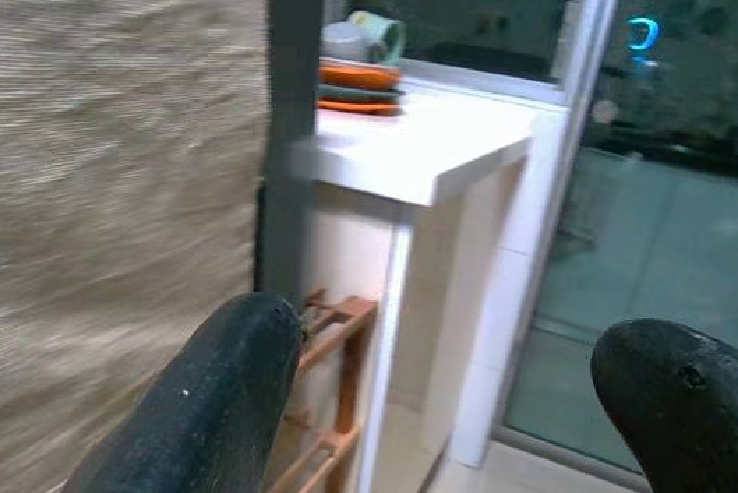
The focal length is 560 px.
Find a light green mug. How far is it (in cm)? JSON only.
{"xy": [385, 32], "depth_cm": 90.2}
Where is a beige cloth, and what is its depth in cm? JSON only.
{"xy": [116, 104], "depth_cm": 26.2}
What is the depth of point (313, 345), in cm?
55.6
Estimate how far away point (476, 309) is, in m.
1.014
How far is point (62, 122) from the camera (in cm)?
24.0
